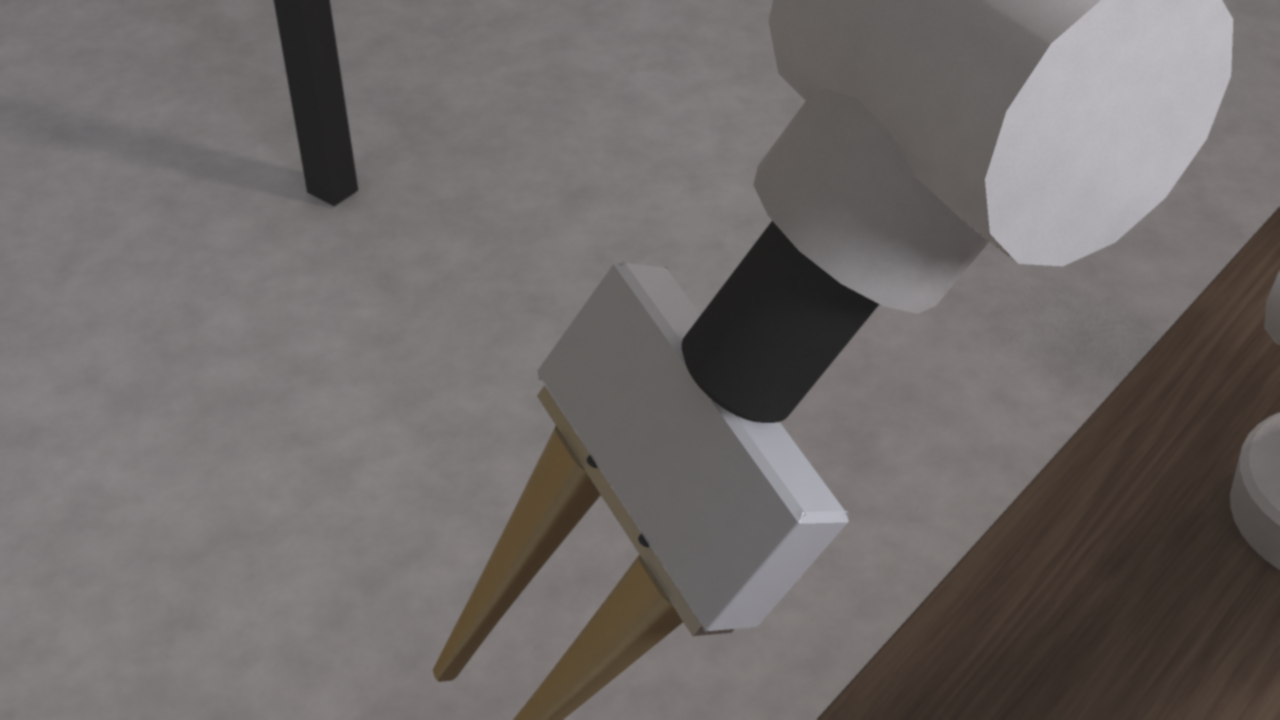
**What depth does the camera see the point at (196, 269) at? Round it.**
About 86 inches from the camera.

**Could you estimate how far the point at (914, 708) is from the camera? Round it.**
Around 35 inches.

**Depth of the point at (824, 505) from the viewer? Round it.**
It's 22 inches away.

